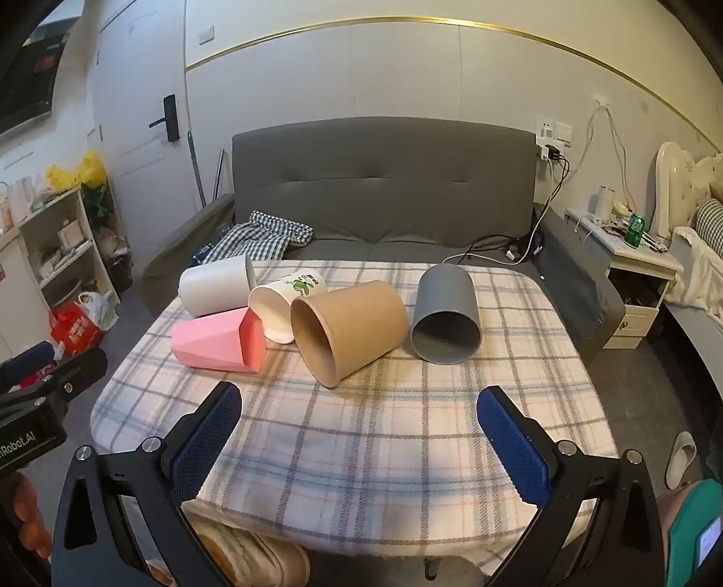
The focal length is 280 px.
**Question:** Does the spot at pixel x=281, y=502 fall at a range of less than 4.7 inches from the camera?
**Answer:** nope

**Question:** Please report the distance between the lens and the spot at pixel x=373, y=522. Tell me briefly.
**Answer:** 6.0 inches from the camera.

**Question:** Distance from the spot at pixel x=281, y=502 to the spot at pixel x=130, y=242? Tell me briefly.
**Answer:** About 82.7 inches.

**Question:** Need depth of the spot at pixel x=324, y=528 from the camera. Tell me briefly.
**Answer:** Depth: 5.9 inches.

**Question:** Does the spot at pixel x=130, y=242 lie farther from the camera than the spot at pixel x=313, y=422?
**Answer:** yep

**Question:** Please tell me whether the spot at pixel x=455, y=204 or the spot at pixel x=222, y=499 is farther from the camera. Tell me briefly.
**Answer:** The spot at pixel x=455, y=204.

